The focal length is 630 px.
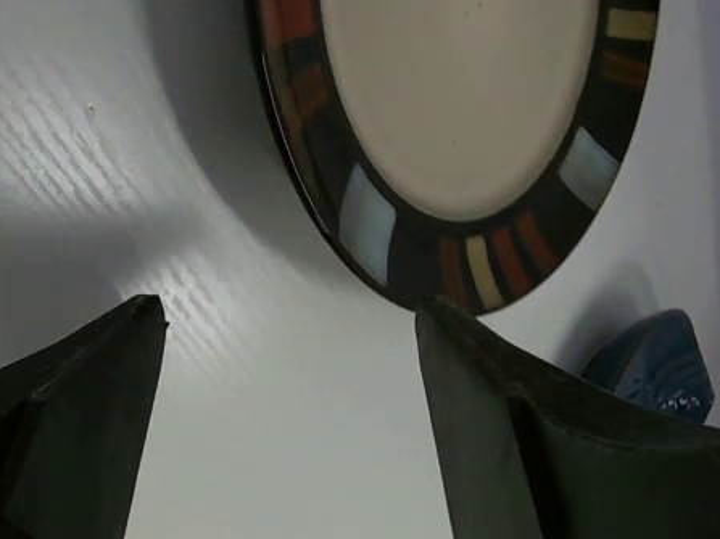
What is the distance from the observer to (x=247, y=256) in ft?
0.57

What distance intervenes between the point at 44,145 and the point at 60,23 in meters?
0.03

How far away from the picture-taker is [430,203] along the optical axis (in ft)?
0.69

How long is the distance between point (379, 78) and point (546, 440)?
5.30 inches

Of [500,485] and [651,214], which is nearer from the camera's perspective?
[500,485]

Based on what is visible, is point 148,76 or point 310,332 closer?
point 148,76

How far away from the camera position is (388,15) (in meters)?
0.18

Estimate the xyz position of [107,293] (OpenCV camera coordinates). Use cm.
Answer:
(-6.0, 0.6, 14.5)

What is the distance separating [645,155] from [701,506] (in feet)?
1.17

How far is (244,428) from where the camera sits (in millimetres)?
186

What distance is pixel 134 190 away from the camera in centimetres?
14.5

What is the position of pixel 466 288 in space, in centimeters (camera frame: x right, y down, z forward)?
(3.6, 0.6, 22.0)

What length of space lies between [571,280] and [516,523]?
0.26 metres

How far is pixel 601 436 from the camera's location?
6.6 centimetres

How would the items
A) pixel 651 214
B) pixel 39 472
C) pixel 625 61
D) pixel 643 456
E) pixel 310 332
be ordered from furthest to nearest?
pixel 651 214 > pixel 625 61 > pixel 310 332 > pixel 39 472 > pixel 643 456

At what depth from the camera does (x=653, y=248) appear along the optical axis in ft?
1.34

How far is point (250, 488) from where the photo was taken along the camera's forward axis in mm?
193

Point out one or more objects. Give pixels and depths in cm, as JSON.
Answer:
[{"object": "striped-rim plate", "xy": [461, 23], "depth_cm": 20.7}]
